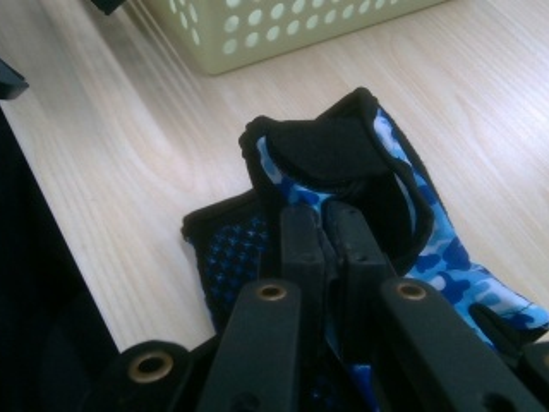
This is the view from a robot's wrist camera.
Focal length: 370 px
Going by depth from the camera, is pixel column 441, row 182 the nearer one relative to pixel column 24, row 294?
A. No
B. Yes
B
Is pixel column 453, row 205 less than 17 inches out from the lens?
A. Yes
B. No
A
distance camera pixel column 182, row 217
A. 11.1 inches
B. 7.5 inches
B
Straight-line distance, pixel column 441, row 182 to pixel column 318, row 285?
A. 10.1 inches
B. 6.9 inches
B
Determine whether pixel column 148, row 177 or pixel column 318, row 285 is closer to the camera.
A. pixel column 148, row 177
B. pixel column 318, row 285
B
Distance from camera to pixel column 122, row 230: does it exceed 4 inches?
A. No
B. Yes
B
